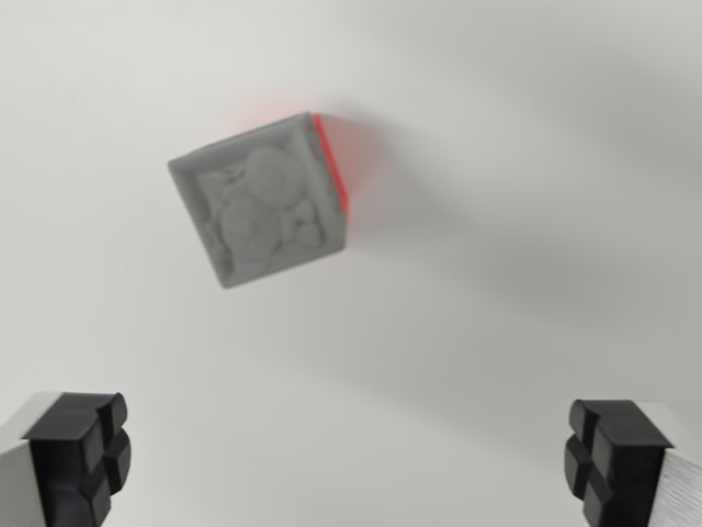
What is the distance between the camera and pixel 183,68?
A: 30.3cm
B: 17.3cm
A
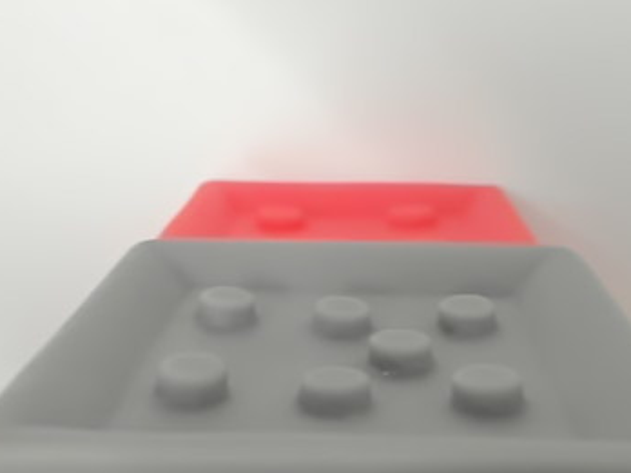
What is the distance between the camera and pixel 501,89?
A: 33.9cm
B: 16.0cm
B
